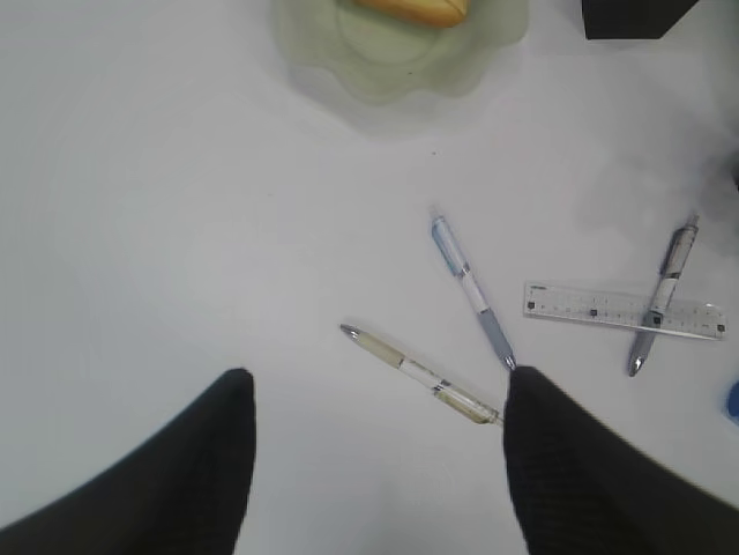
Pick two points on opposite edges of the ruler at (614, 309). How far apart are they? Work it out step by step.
Physical size ≈ 17.0 cm
Edge pixels: (524, 298), (725, 323)
Size in pixels = √((725 - 524)² + (323 - 298)²) = 203 px
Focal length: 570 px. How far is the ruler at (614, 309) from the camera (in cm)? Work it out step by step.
Distance from the camera = focal length × physical size / size in pixels = 570 × 17.0 / 203 = 47.7 cm
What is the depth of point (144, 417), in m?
0.431
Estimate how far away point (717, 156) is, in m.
0.501
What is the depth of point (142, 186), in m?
0.459
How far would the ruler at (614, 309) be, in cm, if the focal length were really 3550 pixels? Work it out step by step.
Distance from the camera = focal length × physical size / size in pixels = 3550 × 17.0 / 203 = 297.3 cm
